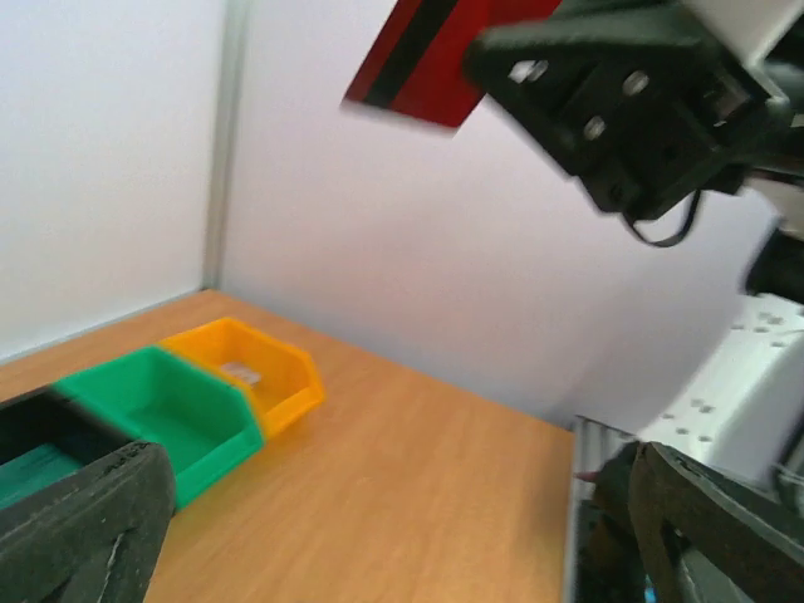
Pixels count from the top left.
<question>In your own frame, how far and which ways do you need to move to touch the red credit card located at 408,76? Use m.</question>
<answer>0.001 to the right; 0.068 up; 0.101 forward</answer>
